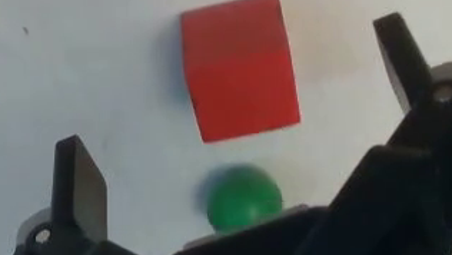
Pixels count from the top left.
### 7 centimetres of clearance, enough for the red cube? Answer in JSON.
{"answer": true}

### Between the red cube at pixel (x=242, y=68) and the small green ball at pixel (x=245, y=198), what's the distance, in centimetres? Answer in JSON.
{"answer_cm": 10.3}

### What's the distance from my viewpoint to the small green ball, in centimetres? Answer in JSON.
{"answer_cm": 48.7}

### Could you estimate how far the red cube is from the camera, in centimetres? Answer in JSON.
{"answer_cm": 40.2}

